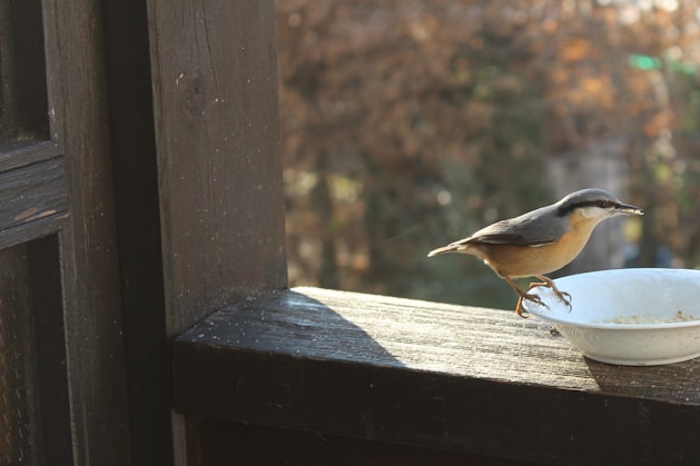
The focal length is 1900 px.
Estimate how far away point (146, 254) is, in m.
1.102
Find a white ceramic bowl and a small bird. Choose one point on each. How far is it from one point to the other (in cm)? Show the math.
White ceramic bowl: at (648, 311), depth: about 111.7 cm
Small bird: at (540, 240), depth: about 125.1 cm
Offset in the image plane: about 7.8 cm
Depth offset = 125.1 - 111.7 = 13.4 cm
Total distance = sqrt(offset in the image plane^2 + depth offset^2) = sqrt(7.8^2 + 13.4^2) = 15.5 cm
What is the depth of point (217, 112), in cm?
114.0
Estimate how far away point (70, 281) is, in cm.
106.7
